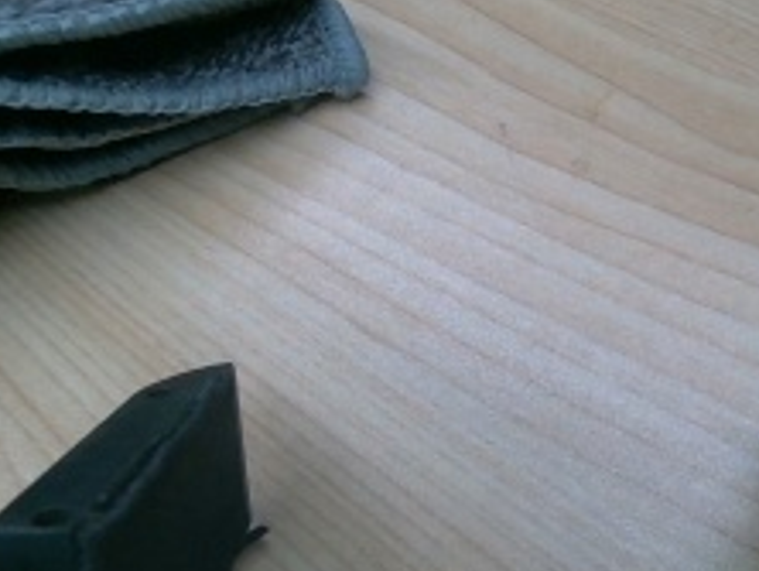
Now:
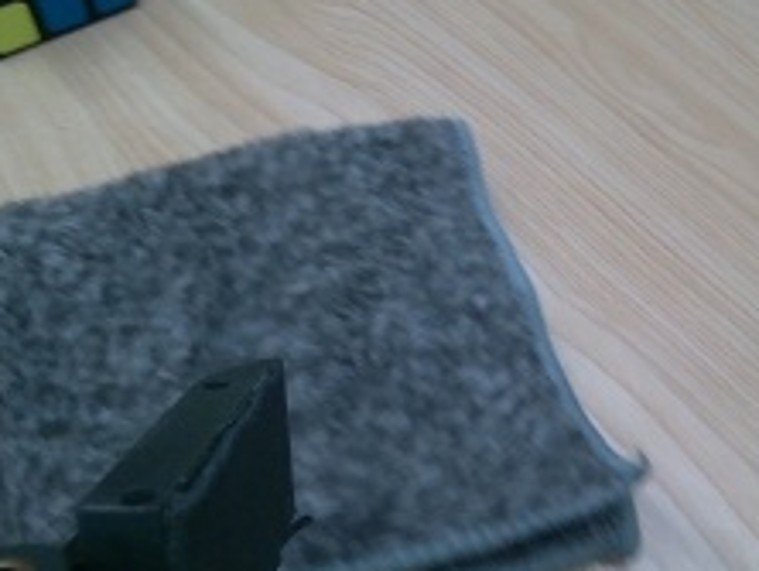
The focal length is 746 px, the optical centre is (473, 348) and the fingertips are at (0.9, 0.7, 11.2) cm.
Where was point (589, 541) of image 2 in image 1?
[293, 70]
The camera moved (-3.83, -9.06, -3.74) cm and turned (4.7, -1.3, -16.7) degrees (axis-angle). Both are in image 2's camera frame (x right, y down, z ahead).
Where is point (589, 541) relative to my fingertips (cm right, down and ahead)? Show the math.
Same point in image 1: (293, 70)
Lens distortion: small
Corrected for the turn = (293, 70) rotated by (-4.7, 1.3, 16.7) degrees = (391, 102)
Shift in y = 102 - 541 = -439 px
Pixels from centre = 102 - 348 = -246 px
Depth = (focal length × move down - pixels from centre × move ahead) / shift = (746 × (-9.06) - (-246) × (-3.74)) / (-439) = (-6758.76 - 920.04) / (-439) = -7678.8 / (-439) = 17.5 cm
Right of the camera = (x - centre x) × depth / focal length = (589 - 473) × 17.5 / 746 = 2.7 cm
Down from the camera = (y - centre y) × depth / focal length = (541 - 348) × 17.5 / 746 = 4.5 cm
Offset = (right, down, depth) - fingertips = (2.7, 4.5, 17.5) - (0.9, 0.7, 11.2) = (1.8, 3.8, 6.3) cm
Between the fingers? no
